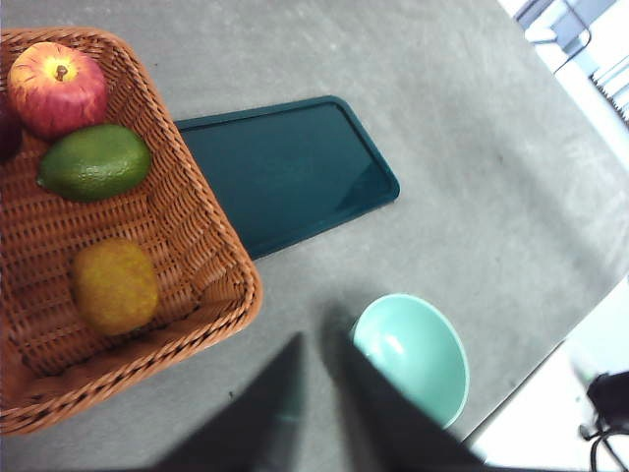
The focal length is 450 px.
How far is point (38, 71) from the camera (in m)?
0.334
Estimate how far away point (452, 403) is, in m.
0.402
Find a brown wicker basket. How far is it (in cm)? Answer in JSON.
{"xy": [211, 241], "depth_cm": 36.3}
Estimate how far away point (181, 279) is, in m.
0.384
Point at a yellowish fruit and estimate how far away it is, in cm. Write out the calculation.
Pixel: (116, 285)
Edge pixels: (104, 240), (126, 332)
Span in the image = sqrt((126 - 104)**2 + (332 - 240)**2) = 95 px
Physical span ~ 6.8 cm
Distance from the camera = focal length * physical span / span in the image = 450 * 6.8 / 95 = 32.2 cm
